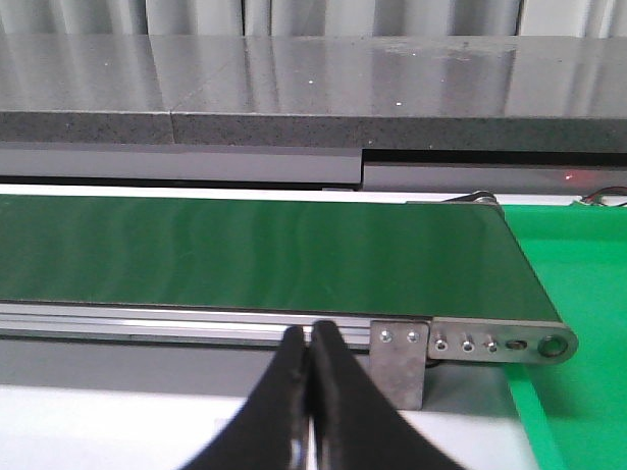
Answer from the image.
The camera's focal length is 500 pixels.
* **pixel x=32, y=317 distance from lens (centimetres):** 31
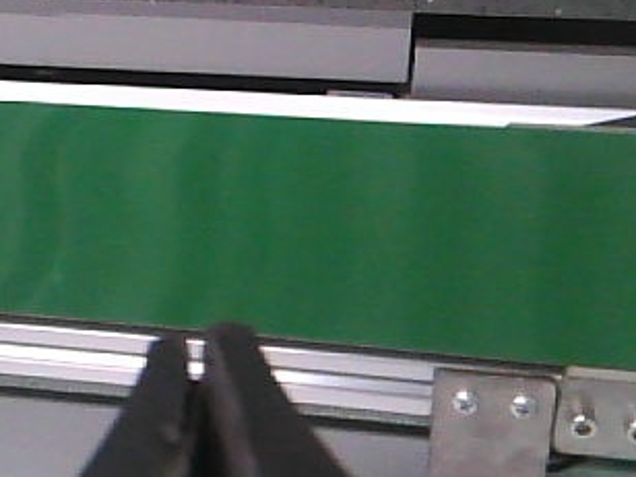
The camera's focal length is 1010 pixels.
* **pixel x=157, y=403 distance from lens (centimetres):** 10
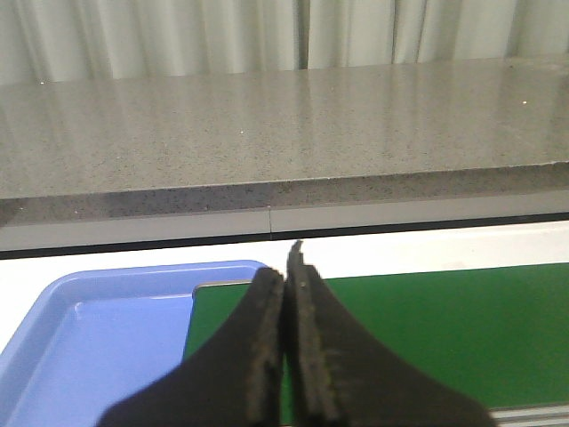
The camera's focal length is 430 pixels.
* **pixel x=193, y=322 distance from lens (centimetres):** 39
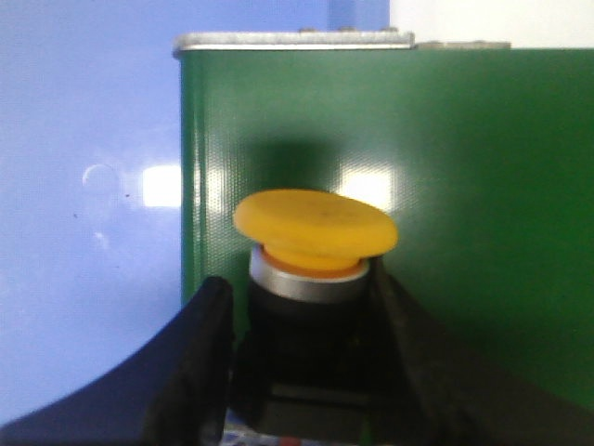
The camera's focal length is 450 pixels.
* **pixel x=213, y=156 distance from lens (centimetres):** 16
